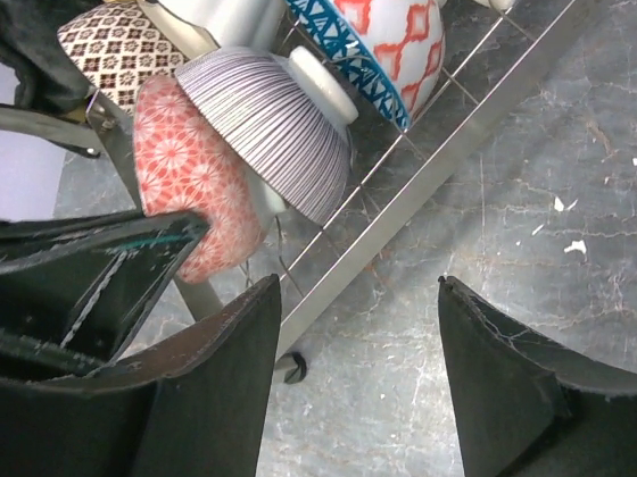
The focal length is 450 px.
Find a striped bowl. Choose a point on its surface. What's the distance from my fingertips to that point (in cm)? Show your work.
Where the fingertips would meet: pixel (358, 291), depth ≈ 14.9 cm
Striped bowl: pixel (243, 89), depth ≈ 19.1 cm
Forward = object depth - fingertip depth = 19.1 - 14.9 = 4.2 cm
Right of the fingertips ≈ -5.0 cm
Down from the fingertips ≈ -8.3 cm
Distance = √(forward² + right² + down²) = √(4.2² + (-5.0)² + (-8.3)²) = 10.6 cm
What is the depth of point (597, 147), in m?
0.236
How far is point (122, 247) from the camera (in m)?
0.189
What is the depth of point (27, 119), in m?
0.342
